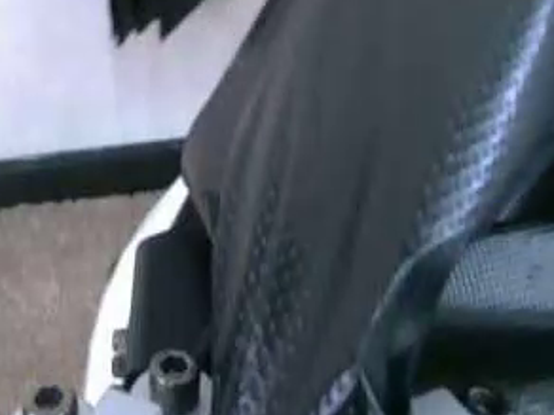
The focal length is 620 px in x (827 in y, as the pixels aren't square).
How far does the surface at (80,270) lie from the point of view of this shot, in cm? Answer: Approximately 55.7 centimeters.
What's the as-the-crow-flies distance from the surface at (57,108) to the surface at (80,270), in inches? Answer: Approximately 4.8 inches.
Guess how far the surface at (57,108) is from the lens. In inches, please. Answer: Approximately 19.8 inches.
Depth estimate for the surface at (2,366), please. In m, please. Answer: Approximately 0.501 meters.
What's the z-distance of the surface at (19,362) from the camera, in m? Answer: Approximately 0.506 meters.
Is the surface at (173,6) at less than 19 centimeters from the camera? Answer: Nope.
